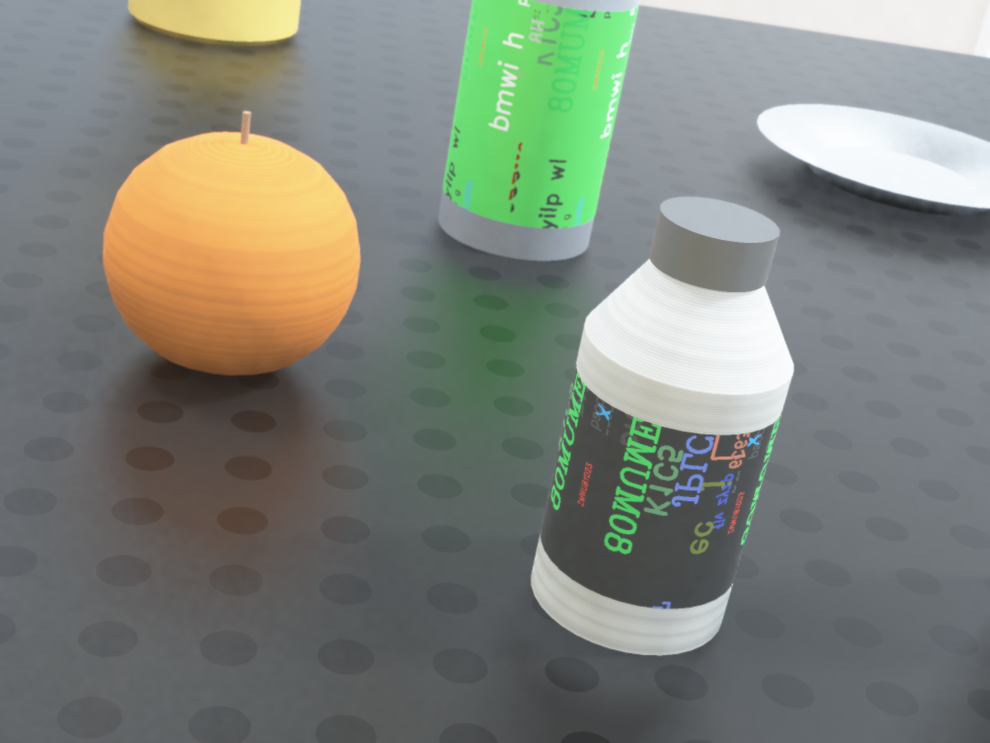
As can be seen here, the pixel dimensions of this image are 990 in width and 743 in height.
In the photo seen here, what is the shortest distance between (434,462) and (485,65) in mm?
210

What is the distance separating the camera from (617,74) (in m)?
0.610

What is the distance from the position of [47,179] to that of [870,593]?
0.381 meters

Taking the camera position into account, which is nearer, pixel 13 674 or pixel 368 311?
pixel 13 674

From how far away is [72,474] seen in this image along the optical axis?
1.378 ft

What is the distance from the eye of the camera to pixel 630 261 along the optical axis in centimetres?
64.7

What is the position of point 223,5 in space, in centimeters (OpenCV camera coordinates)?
(-15.4, -20.8, 83.7)

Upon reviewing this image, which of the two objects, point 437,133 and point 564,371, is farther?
point 437,133

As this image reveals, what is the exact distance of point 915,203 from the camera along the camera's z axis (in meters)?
0.774

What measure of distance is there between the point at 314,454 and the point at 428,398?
5.9 centimetres

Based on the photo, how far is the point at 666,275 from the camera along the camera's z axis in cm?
36.1

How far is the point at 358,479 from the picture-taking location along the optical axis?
444mm

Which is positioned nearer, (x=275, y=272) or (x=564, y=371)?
(x=275, y=272)

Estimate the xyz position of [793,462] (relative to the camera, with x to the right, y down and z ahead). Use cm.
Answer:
(10.1, 3.1, 50.1)

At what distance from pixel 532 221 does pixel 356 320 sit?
110 mm

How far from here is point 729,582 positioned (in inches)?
15.48

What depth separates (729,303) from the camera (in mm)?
357

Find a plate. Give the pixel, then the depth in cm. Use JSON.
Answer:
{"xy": [886, 157], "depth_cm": 85.8}
